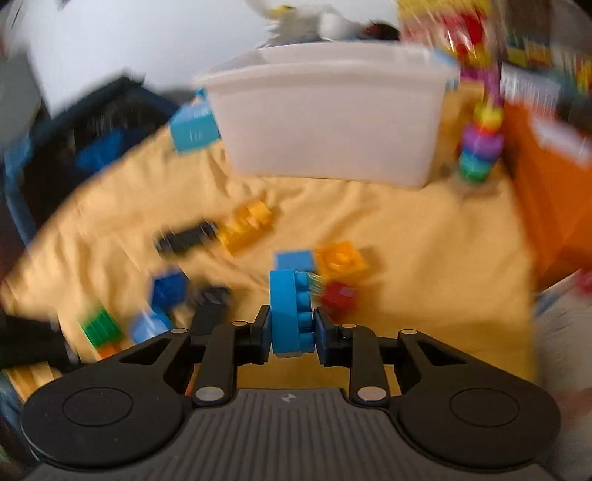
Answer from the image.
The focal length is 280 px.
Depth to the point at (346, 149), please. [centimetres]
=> around 25.6 centimeters
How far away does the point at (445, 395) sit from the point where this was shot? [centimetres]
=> around 5.2 centimeters
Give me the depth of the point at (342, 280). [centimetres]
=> around 19.4 centimeters
